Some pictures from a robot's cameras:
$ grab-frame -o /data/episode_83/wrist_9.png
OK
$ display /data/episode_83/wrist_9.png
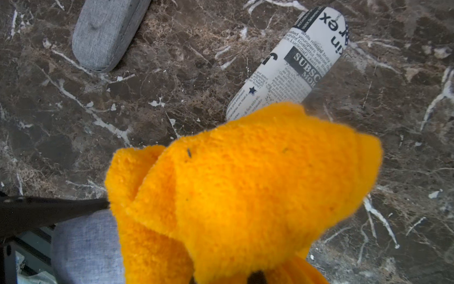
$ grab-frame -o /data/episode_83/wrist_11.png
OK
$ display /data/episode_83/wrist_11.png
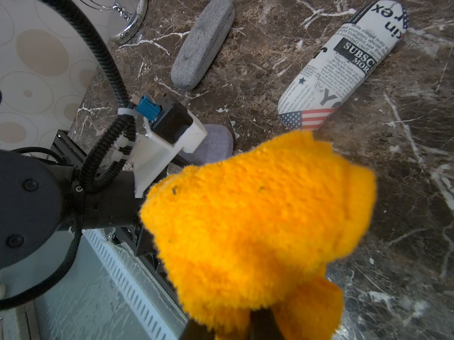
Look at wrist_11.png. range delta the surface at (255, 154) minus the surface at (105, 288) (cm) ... -30
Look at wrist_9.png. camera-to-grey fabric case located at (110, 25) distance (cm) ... 23
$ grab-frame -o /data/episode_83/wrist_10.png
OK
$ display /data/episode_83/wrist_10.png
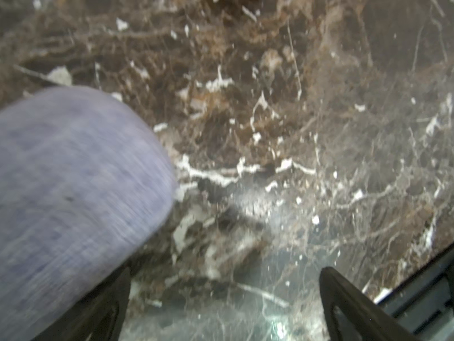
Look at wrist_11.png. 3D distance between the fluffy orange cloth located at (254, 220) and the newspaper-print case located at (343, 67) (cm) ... 22
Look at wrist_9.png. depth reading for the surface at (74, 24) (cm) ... 28
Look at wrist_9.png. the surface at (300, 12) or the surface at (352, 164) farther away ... surface at (300, 12)
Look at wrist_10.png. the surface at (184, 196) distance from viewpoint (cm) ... 11
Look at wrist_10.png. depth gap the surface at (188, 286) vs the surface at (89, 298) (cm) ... 4
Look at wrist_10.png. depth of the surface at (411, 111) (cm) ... 16
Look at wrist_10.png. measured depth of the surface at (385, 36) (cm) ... 14
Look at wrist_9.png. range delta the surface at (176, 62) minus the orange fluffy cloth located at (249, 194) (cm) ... 18
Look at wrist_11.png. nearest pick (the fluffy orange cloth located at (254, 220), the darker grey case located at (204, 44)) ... fluffy orange cloth
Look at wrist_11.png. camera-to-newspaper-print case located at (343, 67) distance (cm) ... 21
